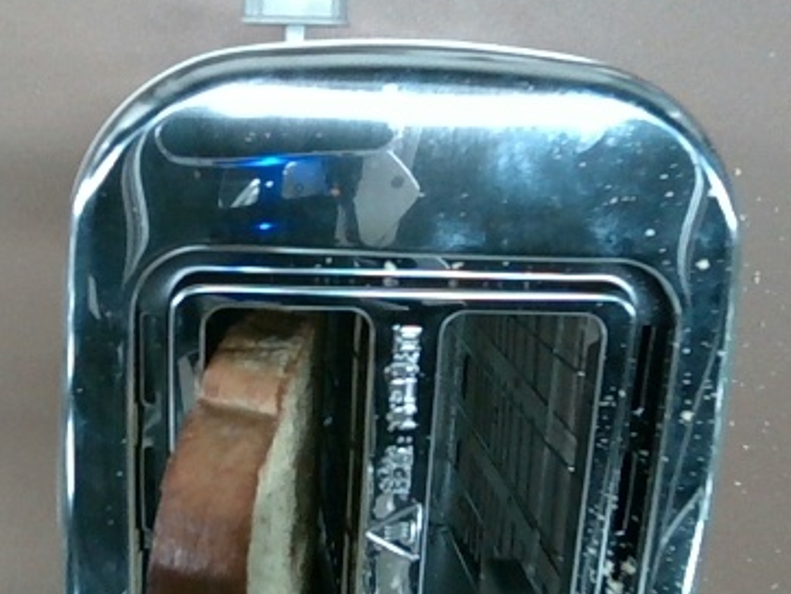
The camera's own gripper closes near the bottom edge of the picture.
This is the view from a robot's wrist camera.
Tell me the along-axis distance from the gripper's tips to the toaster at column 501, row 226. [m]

0.020

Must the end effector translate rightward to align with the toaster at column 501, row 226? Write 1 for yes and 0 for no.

1

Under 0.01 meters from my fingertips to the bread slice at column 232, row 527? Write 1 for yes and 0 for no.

0

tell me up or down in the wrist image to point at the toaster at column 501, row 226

up

